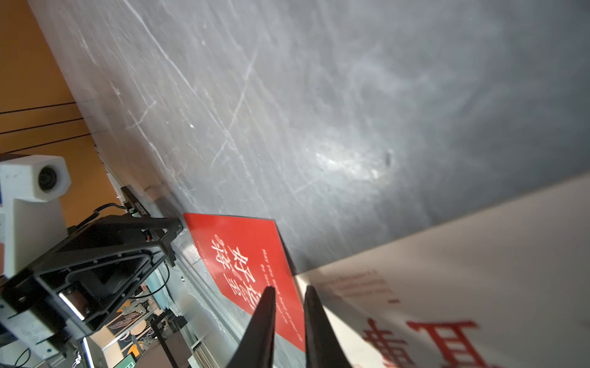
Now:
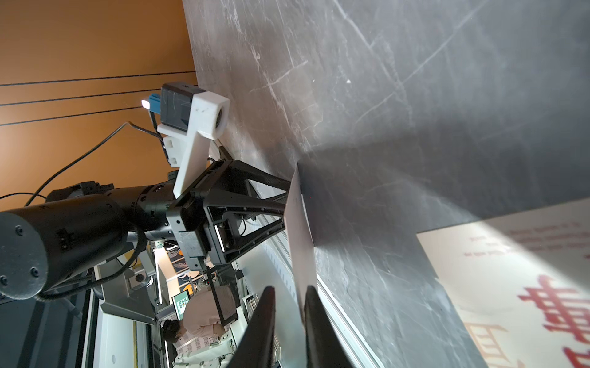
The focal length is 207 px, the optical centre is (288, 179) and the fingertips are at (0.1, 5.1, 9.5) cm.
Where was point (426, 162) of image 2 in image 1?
[269, 211]
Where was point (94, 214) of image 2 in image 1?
out of view
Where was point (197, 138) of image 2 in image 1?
[19, 205]
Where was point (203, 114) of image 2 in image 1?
[17, 179]
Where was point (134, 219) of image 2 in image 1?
out of view
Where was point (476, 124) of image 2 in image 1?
[288, 176]
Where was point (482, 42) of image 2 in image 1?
[266, 95]
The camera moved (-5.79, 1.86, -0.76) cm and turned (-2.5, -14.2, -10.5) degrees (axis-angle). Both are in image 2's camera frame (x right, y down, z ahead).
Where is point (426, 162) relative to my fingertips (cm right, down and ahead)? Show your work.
Same point in image 1: (269, 211)
Lens distortion: small
With the camera's turn undone = (269, 211) rotated by (2.5, 14.2, 10.5) degrees = (316, 203)
Parallax in x = 316 - 426 = -110 px
Pixels from centre = 316 - 288 = 28 px
Depth = (focal length × move right - pixels from centre × move ahead) / parallax = (207 × (-5.79) - 28 × (-0.76)) / (-110) = (-1198.53 - (-21.28)) / (-110) = -1177.25 / (-110) = 10.7 cm
Right of the camera = (x - centre x) × depth / focal length = (426 - 288) × 10.7 / 207 = 7.1 cm
Down from the camera = (y - centre y) × depth / focal length = (162 - 179) × 10.7 / 207 = -0.9 cm
Offset = (right, down, depth) - fingertips = (7.1, -0.9, 10.7) - (0.1, 5.1, 9.5) = (7.0, -6.0, 1.2) cm
Would the fingertips close on that exact spot? no
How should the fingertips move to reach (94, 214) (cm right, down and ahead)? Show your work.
Same point in image 1: out of view, so can't triangulate
Depth ≈ 16.3 cm
Right of the camera ≈ -15.3 cm
Down from the camera ≈ 2.6 cm
Offset = (right, down, depth) - fingertips = (-15.3, 2.6, 16.3) - (0.1, 5.1, 9.5) = (-15.4, -2.5, 6.8) cm
Would the fingertips close on that exact spot? no
